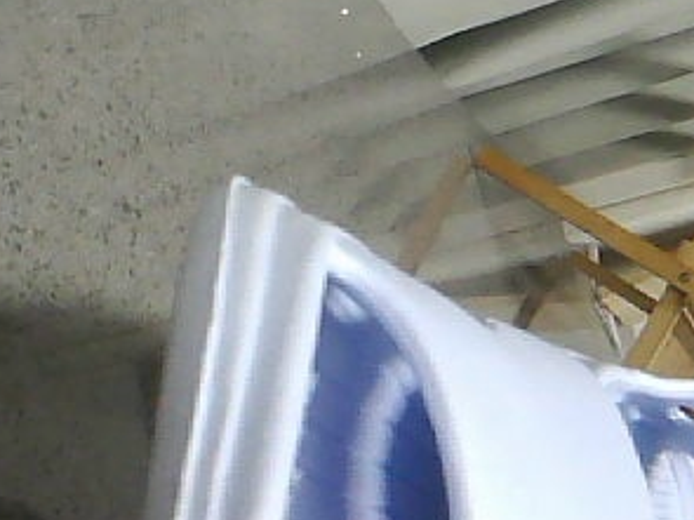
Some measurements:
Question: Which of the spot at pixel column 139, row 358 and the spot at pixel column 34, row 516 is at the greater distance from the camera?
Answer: the spot at pixel column 139, row 358

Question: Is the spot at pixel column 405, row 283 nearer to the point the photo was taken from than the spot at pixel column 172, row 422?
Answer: no

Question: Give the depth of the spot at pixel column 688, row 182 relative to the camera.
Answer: ~1333 millimetres

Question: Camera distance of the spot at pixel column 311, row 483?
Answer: ~160 millimetres

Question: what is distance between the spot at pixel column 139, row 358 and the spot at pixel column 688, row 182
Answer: ~1078 millimetres

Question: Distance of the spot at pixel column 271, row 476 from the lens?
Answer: ~101 millimetres

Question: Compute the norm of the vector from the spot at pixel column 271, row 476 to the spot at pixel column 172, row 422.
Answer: ~12 millimetres

